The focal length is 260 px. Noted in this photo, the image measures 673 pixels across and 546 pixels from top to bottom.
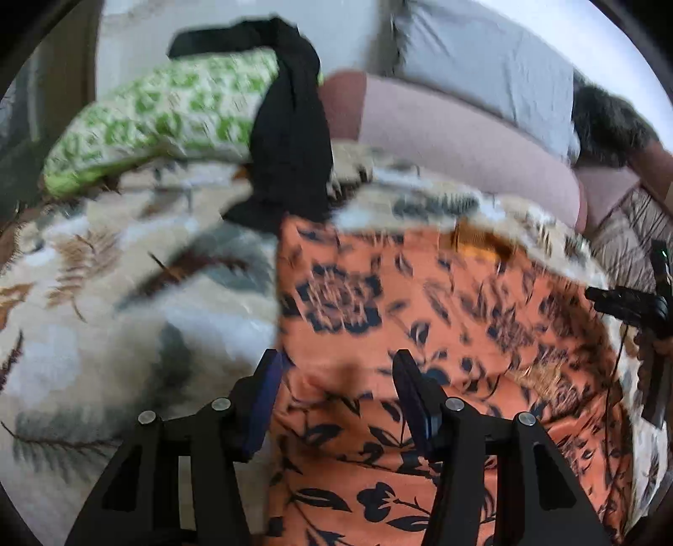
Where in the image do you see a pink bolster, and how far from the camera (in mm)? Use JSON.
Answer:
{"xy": [454, 139], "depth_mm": 406}

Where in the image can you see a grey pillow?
(484, 67)

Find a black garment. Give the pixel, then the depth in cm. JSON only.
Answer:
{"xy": [290, 139], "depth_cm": 28.9}

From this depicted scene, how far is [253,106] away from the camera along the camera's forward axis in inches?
10.26

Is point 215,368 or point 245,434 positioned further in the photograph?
point 215,368

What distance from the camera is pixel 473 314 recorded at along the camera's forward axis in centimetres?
20.8

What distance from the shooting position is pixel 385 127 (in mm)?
401

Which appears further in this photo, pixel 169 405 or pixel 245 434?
pixel 169 405

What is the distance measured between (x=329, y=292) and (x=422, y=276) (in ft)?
0.301

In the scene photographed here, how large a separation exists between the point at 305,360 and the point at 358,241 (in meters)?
0.134

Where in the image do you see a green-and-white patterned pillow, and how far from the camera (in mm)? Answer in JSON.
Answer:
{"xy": [160, 114], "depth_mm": 222}

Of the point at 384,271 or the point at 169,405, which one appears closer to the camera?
the point at 169,405

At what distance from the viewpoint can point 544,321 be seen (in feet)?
0.744

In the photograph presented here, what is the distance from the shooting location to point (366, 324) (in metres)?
0.179

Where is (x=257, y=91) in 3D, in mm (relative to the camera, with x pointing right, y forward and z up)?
(-103, 257, 262)

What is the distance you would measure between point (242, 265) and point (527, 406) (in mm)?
274

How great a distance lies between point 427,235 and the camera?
0.959ft

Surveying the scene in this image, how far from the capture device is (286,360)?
14.9cm

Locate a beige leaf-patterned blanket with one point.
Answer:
(105, 303)

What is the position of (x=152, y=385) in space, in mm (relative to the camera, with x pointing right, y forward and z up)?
(-112, 121, -60)

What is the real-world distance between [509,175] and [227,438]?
61.7cm

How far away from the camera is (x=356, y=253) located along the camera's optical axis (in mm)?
230
